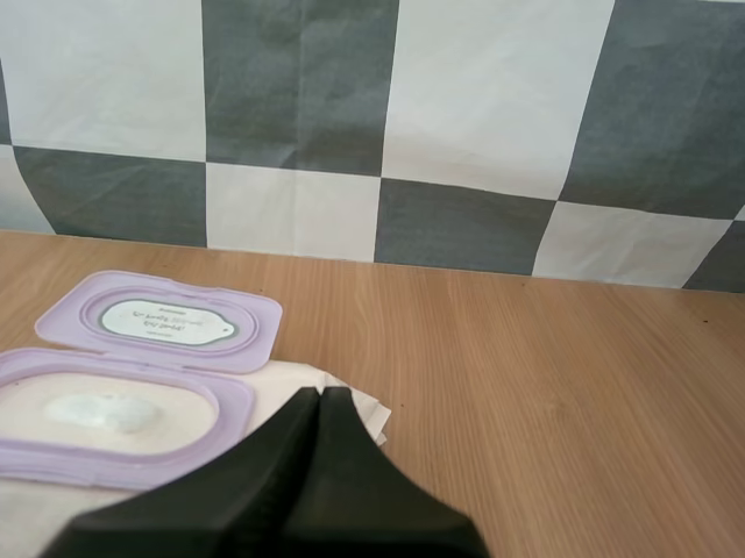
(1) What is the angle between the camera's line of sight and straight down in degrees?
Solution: 56 degrees.
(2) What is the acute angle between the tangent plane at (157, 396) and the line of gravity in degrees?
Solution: 77 degrees.
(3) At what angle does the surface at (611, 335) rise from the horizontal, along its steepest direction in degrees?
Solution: 0 degrees.
